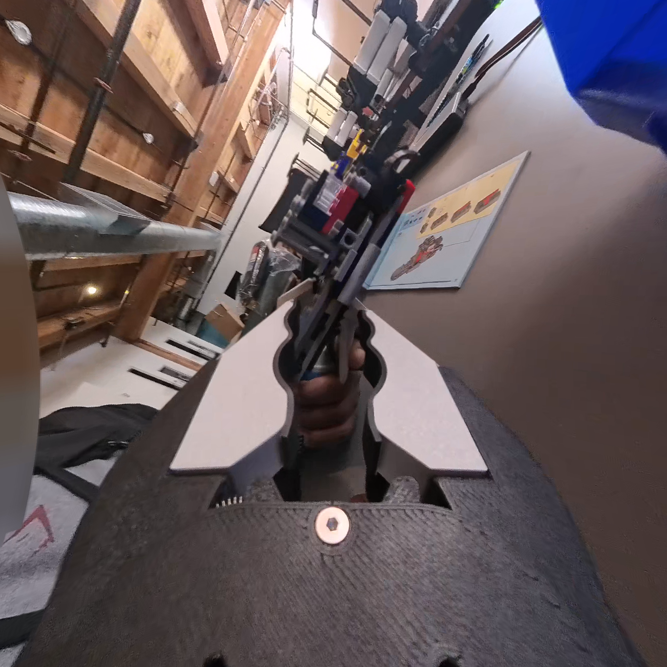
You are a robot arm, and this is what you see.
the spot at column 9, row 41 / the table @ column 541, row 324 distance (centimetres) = 401
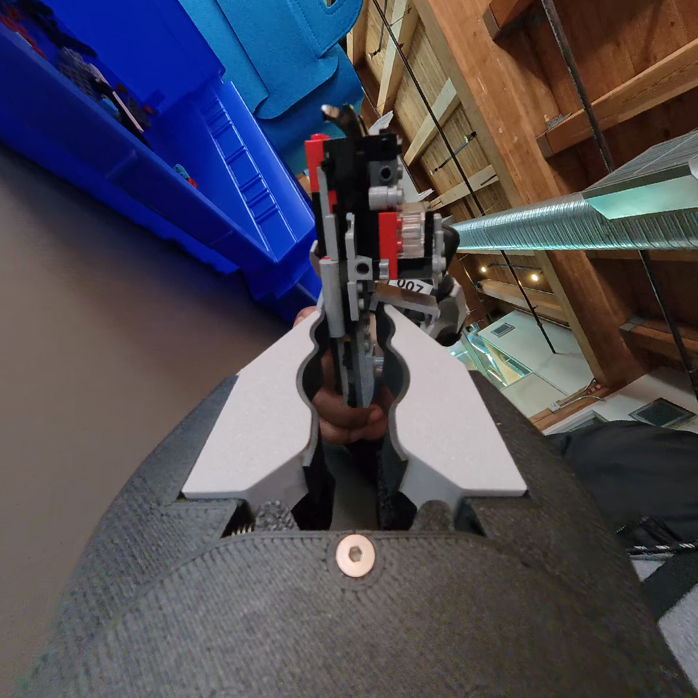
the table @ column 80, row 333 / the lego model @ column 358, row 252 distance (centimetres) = 13
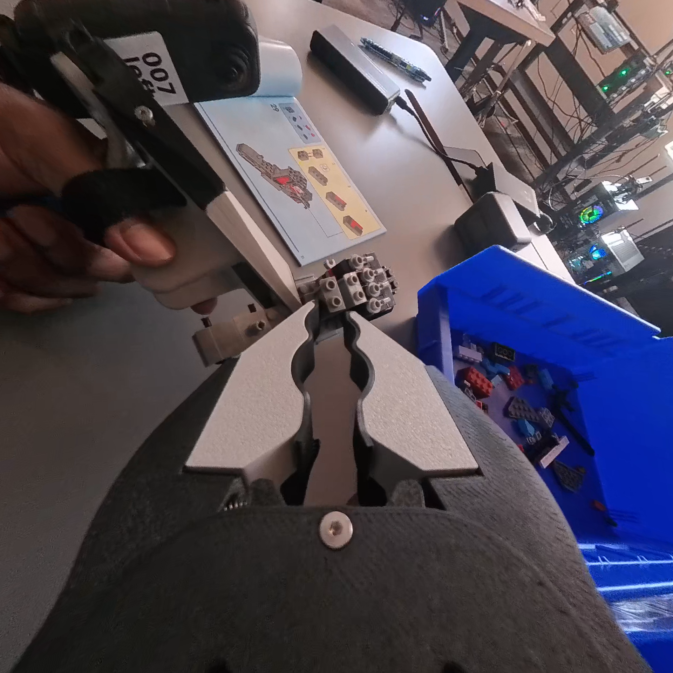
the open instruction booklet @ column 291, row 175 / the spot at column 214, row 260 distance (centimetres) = 20
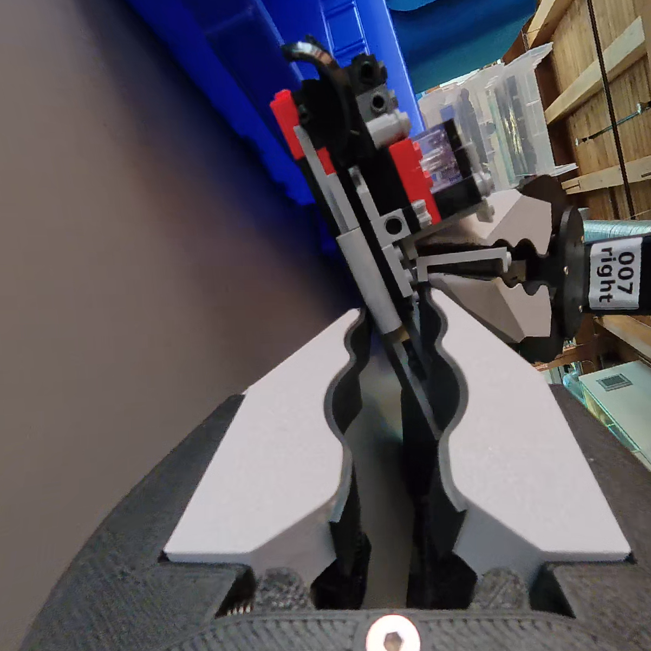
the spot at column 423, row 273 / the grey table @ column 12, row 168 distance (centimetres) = 11
